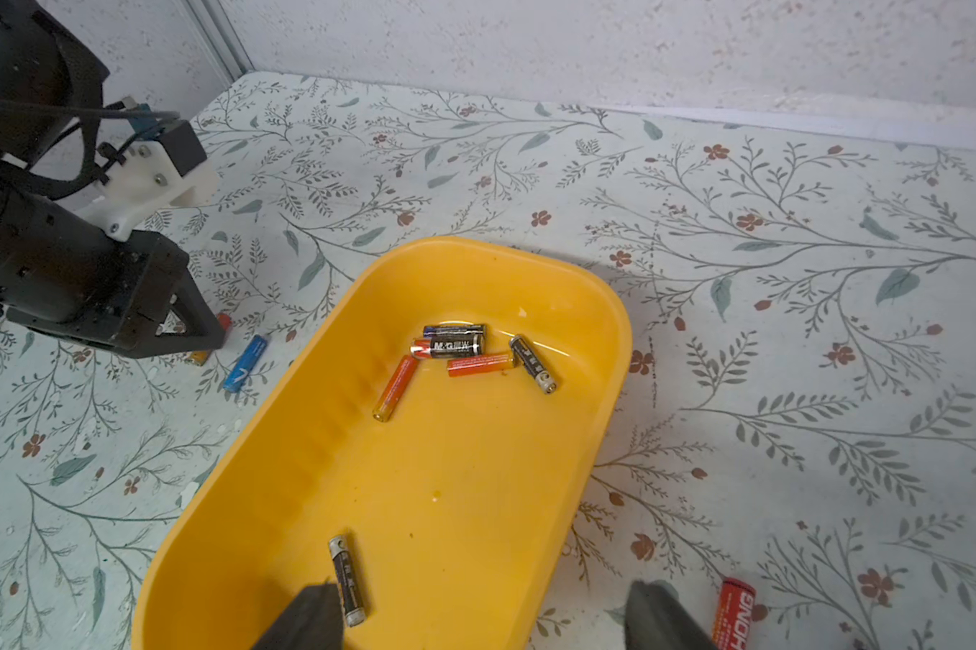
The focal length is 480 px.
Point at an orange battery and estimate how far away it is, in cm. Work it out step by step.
Pixel: (480, 362)
Opposite edges: (447, 368), (515, 360)
Apparent span = sqrt((515 - 447)**2 + (368 - 360)**2) = 68 px
True span ~ 4.4 cm
Depth = focal length * true span / apparent span = 480 * 4.4 / 68 = 31.1 cm
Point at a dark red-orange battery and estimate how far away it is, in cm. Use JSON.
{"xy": [739, 596], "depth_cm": 20.9}
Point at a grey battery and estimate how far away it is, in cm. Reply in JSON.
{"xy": [341, 554], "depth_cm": 25.8}
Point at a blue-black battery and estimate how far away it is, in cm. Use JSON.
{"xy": [254, 351], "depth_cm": 36.1}
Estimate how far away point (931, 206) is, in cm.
31.4
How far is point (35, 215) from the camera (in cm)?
23.6
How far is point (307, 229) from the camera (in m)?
0.44
